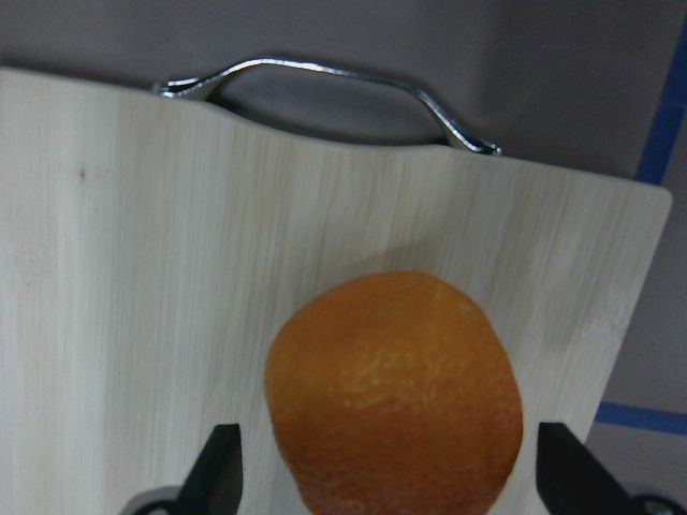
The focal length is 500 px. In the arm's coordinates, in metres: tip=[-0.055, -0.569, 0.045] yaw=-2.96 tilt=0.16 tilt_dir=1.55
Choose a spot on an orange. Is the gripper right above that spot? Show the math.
Orange: pixel (395, 393)
Going straight down, the gripper lands at: (381, 387)
Error right in the picture: about 0.001 m
Error up in the picture: about 0.037 m
Picture right, in the arm's axes = (cos(yaw), sin(yaw)) = (cos(-2.96), sin(-2.96)) = (-0.984, -0.181)
Picture up, in the arm's axes = (-sin(yaw), cos(yaw)) = (0.181, -0.984)
Move = error right * picture right + error up * picture up = 0.001 * (-0.984, -0.181) + 0.037 * (0.181, -0.984) = (0.006, -0.037) m
Goal = tip + move = (-0.055, -0.569) + (0.006, -0.037) = (-0.049, -0.606) m
Length of the move = sqrt(0.006^2 + (-0.037)^2) = 0.037 m
Lined up (within 0.02 m)? 0.037 >= 0.02, so no
